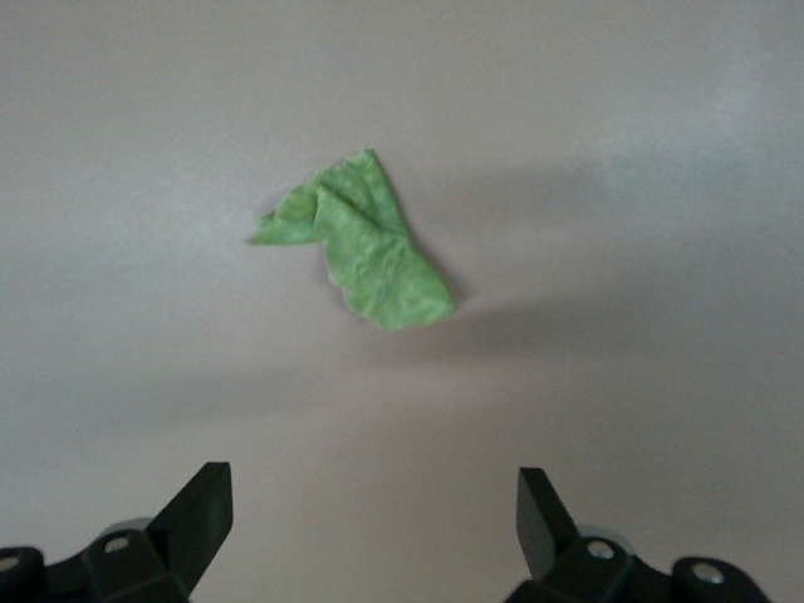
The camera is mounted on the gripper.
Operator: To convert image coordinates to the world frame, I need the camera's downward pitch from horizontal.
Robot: 80 degrees
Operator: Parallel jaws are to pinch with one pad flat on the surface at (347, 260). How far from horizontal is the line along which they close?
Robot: 73 degrees
